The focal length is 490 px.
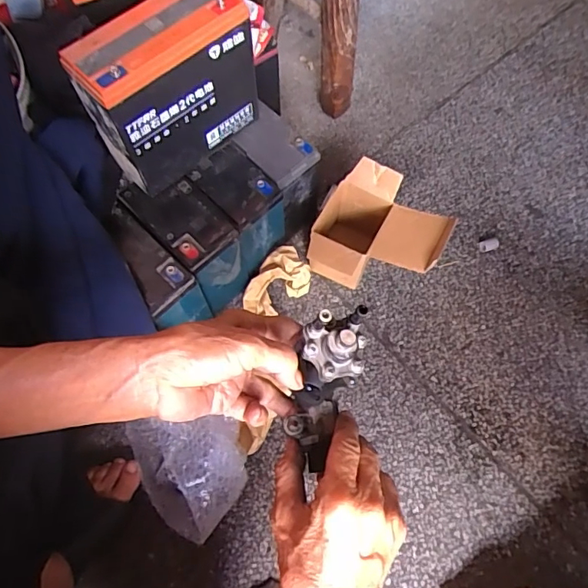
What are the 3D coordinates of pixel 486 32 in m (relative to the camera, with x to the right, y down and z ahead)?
(0.379, -0.516, 0.948)

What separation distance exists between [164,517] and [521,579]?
1.432 feet

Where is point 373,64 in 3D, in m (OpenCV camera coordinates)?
(0.153, -0.438, 0.923)

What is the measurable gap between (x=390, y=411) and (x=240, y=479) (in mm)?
219

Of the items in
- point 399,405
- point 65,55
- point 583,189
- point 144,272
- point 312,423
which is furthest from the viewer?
point 583,189

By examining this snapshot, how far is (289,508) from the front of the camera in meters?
0.33

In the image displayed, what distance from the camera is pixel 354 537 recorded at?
0.29 m

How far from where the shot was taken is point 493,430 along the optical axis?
0.65m

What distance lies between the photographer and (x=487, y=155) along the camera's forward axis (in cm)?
83.4

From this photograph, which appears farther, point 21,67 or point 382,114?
point 382,114

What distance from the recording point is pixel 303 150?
2.085ft

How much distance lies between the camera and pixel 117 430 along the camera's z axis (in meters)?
0.67

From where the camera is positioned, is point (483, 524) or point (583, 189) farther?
point (583, 189)

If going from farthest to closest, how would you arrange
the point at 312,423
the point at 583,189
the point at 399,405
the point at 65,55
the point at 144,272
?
the point at 583,189 > the point at 399,405 > the point at 144,272 > the point at 65,55 > the point at 312,423

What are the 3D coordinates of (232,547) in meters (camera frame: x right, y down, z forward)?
(-0.076, 0.316, 0.609)

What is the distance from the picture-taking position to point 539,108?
87.9cm

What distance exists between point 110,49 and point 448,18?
0.77 metres

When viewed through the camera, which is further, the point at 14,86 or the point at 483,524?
the point at 483,524

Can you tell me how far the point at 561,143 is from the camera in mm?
844

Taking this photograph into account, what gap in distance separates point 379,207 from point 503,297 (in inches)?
9.41

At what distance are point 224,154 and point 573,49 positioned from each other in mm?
757

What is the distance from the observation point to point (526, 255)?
75.7 centimetres

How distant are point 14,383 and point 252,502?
1.335ft
